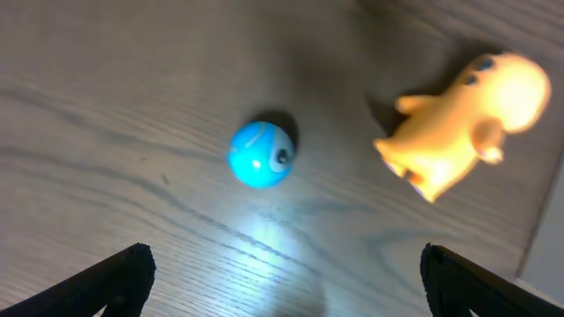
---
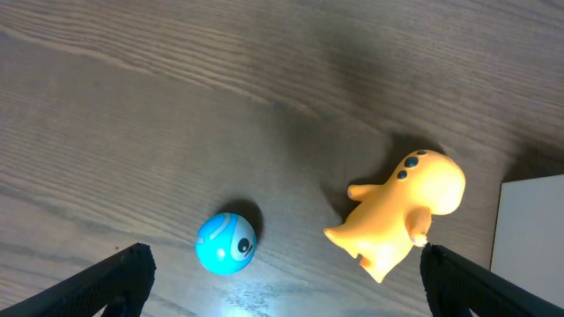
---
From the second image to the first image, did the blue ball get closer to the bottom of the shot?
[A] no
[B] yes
A
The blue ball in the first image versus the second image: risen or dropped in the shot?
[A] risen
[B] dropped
A
